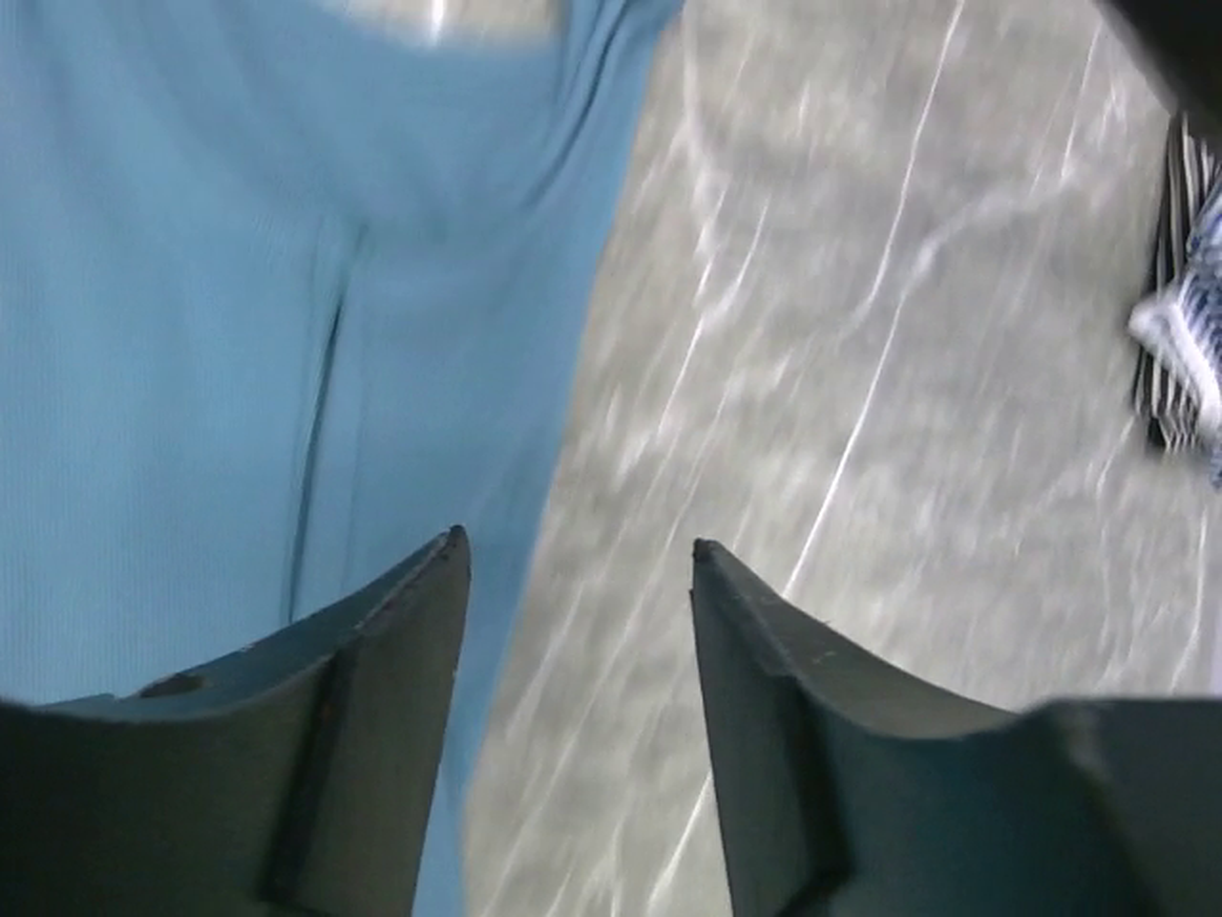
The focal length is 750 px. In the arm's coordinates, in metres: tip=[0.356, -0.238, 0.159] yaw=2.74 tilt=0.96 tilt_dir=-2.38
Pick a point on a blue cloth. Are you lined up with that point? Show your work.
Blue cloth: pixel (302, 239)
Spot straight below the gripper: (402, 500)
Gap right in the image ≈ -0.036 m
Gap up in the image ≈ 0.089 m
Image right, in the arm's axes = (cos(yaw), sin(yaw)) = (cos(2.74), sin(2.74)) = (-0.920, 0.391)
Image up, in the arm's axes = (-sin(yaw), cos(yaw)) = (-0.391, -0.920)
Move = gap right * image right + gap up * image up = -0.036 * (-0.920, 0.391) + 0.089 * (-0.391, -0.920) = (-0.002, -0.096) m
Goal = tip + move = (0.356, -0.238) + (-0.002, -0.096) = (0.354, -0.334) m
Length of the move = sqrt((-0.002)^2 + (-0.096)^2) = 0.096 m
Lined up (within 0.02 m)? 0.096 >= 0.02, so no
